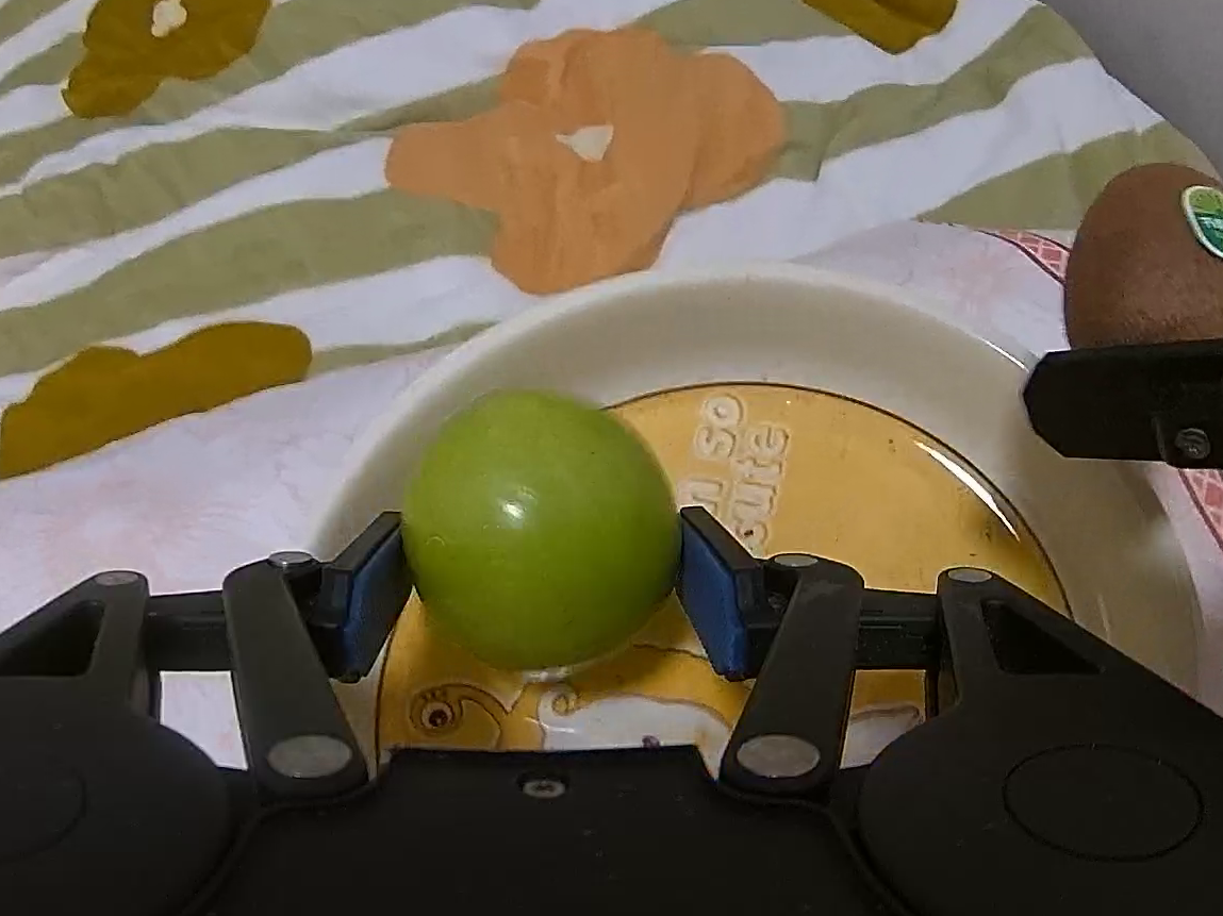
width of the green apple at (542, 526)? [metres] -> About 0.049 metres.
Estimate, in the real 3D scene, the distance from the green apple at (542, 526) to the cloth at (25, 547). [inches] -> roughly 7.2 inches
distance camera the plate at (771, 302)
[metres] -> Approximately 0.189 metres.
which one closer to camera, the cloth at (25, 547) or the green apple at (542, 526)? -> The green apple, I think.
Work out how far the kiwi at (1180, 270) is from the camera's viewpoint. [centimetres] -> It's roughly 9.8 centimetres from the lens.
